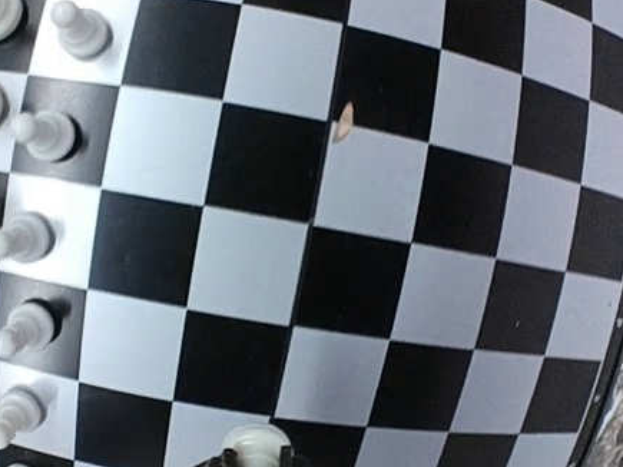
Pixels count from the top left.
The spot at (90, 380) closer than 10 cm to the lens?
No
For this image, determine the depth of the spot at (151, 327). Use a full sentence.
The spot at (151, 327) appears at a camera distance of 14.2 cm.
Not the pixel distance, the real one: how far is the spot at (75, 451) from the spot at (90, 380)? Use a full sentence.
The distance of the spot at (75, 451) from the spot at (90, 380) is about 2.9 cm.
How far into the scene is the spot at (394, 0), counting from the camera? Use a full sentence.
In this image, the depth of the spot at (394, 0) is roughly 14.4 cm.
What is the depth separation between the spot at (6, 3) and the spot at (519, 255), the farther of the two? Use a full sentence.
Behind the spot at (6, 3), at a greater camera distance, sits the spot at (519, 255), by 4.0 cm.
What's the depth to the spot at (75, 451)? Use a full sentence.
From the viewpoint of this photo, the spot at (75, 451) is 14.2 cm away.
What's the camera depth reading for the spot at (161, 400)? Use a full sentence.
In camera coordinates, the spot at (161, 400) has a depth of 14.5 cm.
